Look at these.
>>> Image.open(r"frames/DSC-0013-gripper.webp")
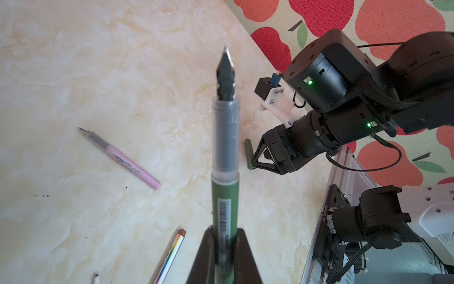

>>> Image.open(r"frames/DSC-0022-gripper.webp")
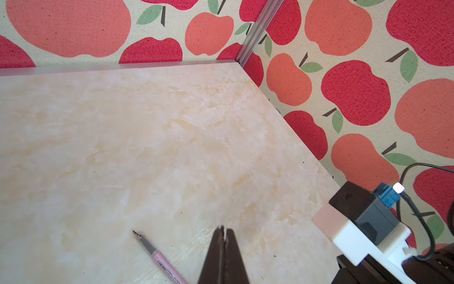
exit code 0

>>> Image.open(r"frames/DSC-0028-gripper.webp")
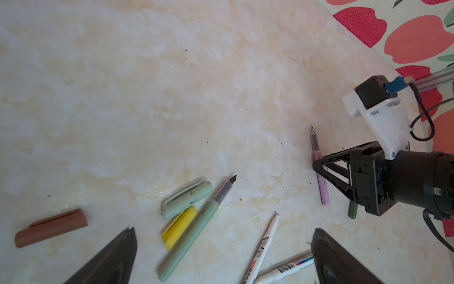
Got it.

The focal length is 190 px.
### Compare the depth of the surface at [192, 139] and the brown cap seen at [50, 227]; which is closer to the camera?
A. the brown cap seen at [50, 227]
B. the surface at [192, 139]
A.

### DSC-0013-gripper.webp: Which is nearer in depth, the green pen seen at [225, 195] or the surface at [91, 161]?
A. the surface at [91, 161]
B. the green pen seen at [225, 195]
B.

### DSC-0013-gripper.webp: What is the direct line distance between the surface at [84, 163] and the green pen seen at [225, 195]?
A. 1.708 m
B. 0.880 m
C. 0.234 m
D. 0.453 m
C.

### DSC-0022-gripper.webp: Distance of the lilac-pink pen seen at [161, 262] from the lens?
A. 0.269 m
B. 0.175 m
A.

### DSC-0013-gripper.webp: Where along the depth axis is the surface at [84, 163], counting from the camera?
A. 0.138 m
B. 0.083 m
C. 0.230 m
C.

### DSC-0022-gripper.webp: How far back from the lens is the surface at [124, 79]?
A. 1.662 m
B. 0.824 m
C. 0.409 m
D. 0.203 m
C.

